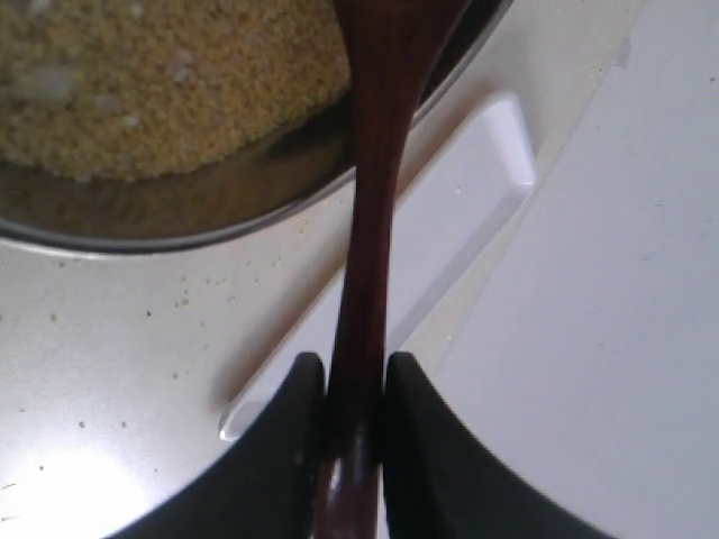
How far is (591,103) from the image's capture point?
44.5 cm

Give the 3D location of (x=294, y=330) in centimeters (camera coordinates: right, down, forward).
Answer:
(-3.4, 4.6, 30.1)

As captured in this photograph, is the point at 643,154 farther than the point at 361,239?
Yes

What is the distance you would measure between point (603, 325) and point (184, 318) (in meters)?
0.408

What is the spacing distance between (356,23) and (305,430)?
3.00 inches

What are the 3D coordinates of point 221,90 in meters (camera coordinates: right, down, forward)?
(-0.026, -0.030, 0.106)

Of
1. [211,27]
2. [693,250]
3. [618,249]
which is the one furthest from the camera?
[618,249]

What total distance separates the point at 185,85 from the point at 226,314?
17.3 cm

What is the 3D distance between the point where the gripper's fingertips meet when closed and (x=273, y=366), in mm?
197

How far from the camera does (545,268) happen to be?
535 mm

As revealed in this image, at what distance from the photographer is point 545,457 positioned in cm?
62.8

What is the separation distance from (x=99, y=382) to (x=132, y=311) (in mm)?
37

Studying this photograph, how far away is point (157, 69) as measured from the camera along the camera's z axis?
0.306ft

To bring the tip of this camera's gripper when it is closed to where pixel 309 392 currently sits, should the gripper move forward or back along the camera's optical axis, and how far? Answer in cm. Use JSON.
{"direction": "back", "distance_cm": 2.4}

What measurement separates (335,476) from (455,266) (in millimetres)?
370

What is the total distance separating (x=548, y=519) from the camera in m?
0.063

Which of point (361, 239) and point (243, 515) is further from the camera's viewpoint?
point (361, 239)

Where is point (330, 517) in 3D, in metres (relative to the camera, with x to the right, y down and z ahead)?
(-0.005, 0.047, 0.097)

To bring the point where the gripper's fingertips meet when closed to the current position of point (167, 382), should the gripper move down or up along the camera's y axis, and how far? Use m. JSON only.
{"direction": "down", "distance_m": 0.032}

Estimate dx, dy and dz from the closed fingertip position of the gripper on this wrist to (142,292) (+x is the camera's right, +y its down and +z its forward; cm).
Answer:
(-7.9, -1.5, 8.5)

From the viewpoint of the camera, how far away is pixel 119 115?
9.1 centimetres

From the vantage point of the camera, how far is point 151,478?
313 mm

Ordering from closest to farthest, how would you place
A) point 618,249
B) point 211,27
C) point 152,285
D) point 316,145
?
point 211,27, point 316,145, point 152,285, point 618,249

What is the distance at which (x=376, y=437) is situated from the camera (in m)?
0.102

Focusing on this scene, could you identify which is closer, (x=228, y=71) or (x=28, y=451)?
(x=228, y=71)

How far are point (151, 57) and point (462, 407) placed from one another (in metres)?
0.678

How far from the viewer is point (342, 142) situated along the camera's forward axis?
124mm
